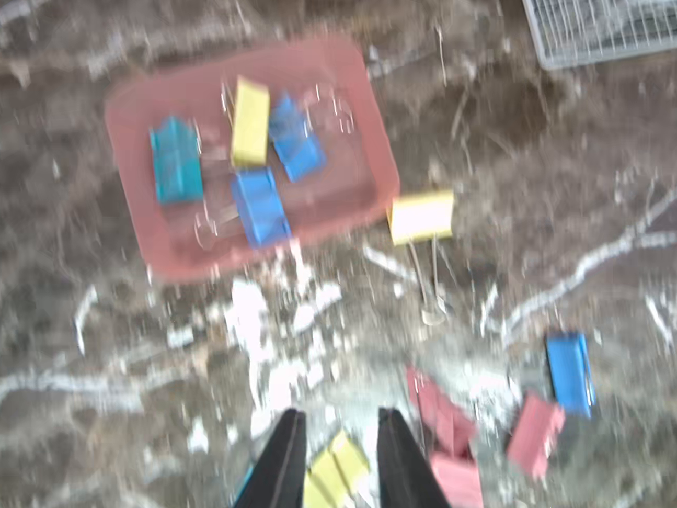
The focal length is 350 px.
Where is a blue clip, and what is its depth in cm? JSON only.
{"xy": [568, 345], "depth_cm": 28.6}
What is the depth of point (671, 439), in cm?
30.6
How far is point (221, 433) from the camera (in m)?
0.261
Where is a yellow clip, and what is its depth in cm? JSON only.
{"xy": [421, 212], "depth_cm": 27.8}
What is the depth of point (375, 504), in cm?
27.0
